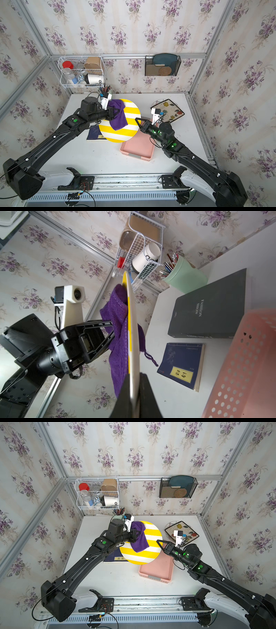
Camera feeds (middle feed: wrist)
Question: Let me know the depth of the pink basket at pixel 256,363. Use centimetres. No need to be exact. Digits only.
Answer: 25

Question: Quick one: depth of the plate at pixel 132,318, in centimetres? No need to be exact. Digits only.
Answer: 10

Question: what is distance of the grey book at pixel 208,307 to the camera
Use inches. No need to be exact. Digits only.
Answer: 15

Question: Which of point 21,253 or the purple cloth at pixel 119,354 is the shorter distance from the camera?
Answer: purple cloth at pixel 119,354

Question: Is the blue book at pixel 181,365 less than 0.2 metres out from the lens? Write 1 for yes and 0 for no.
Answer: 0

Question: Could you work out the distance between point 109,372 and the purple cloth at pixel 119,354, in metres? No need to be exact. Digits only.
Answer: 0.62

